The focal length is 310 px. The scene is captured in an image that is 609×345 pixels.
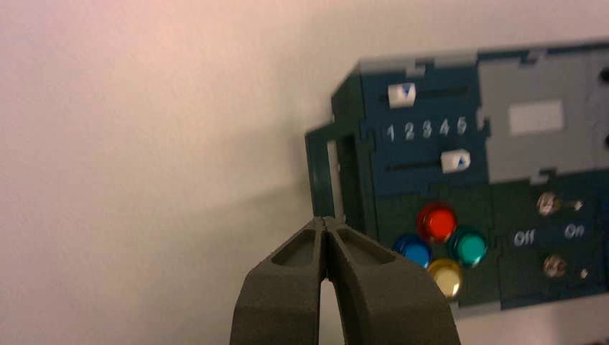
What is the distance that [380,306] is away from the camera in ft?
0.236

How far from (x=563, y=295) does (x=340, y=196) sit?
206mm

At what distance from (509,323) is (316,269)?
0.376m

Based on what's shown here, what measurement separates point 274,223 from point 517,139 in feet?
0.761

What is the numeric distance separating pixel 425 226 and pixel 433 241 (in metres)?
0.017

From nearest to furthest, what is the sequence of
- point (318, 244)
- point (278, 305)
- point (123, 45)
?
1. point (278, 305)
2. point (318, 244)
3. point (123, 45)

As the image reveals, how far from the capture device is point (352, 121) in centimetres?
24.2

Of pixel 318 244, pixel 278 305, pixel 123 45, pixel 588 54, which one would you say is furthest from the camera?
pixel 123 45

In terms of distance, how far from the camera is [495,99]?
0.831 feet

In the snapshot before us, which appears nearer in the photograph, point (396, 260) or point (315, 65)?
point (396, 260)

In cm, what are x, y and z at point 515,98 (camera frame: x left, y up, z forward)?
(-17.5, 6.3, 25.5)

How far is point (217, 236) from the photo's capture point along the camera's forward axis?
1.045 feet

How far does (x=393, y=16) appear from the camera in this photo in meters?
0.332

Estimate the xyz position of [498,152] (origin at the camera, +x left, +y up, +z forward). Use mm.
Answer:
(-160, 18, 254)

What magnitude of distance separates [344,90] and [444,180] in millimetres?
114

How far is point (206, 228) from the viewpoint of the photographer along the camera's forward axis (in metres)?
0.317

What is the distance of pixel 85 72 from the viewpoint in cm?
30.4

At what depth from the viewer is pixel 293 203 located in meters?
0.325

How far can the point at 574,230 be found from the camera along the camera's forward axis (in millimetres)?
262

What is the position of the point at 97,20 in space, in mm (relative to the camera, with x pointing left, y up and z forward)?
(204, 153, 304)

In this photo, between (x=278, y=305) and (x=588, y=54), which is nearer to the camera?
(x=278, y=305)

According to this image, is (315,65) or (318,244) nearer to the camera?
(318,244)

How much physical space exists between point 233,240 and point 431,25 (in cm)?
31.3
